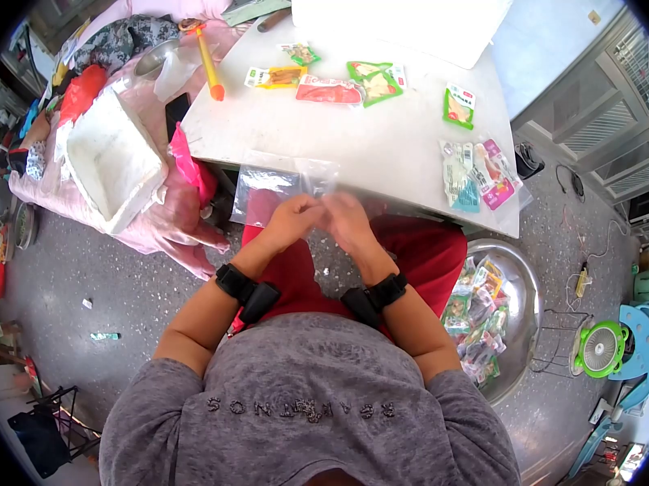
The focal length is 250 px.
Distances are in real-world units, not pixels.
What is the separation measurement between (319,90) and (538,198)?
129.6 centimetres

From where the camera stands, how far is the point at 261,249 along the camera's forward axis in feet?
1.127

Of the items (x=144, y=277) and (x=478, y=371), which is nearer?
(x=478, y=371)

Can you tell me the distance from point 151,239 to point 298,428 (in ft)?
1.720

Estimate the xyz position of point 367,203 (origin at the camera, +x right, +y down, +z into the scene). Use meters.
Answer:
(0.151, -0.137, 0.856)

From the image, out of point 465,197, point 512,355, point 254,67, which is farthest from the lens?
point 512,355

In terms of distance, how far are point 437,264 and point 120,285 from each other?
4.036 ft

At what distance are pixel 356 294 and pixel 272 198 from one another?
0.751 ft

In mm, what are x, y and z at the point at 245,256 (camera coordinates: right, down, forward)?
(-111, 19, 337)

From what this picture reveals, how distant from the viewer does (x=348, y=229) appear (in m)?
0.370

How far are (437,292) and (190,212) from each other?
59.0 centimetres

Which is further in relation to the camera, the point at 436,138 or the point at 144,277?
the point at 144,277

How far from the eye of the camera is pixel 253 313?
0.338 metres

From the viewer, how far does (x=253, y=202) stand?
1.503ft

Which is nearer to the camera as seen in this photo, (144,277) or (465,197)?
(465,197)

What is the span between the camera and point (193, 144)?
444 mm

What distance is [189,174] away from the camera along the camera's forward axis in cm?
44.9

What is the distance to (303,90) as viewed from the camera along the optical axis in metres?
0.462

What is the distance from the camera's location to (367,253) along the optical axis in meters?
0.366

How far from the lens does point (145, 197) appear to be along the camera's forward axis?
44.5 centimetres

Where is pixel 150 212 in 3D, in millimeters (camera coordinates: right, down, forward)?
(-395, -70, 462)

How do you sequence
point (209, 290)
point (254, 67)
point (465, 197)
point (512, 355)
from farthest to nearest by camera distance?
1. point (512, 355)
2. point (254, 67)
3. point (465, 197)
4. point (209, 290)

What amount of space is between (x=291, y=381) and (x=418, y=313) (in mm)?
221
